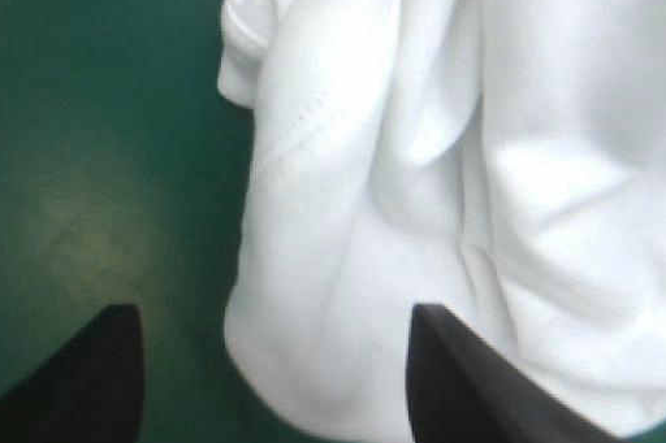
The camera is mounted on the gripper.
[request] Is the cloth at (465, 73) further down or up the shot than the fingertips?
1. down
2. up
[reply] 2. up
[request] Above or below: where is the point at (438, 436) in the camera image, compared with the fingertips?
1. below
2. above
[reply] 1. below
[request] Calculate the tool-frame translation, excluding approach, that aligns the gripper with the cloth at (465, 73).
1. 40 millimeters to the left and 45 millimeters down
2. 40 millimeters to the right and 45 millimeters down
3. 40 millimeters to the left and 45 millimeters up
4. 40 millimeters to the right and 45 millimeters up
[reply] 4. 40 millimeters to the right and 45 millimeters up
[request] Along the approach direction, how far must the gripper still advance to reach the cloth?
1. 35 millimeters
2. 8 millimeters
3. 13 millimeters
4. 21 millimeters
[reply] 1. 35 millimeters
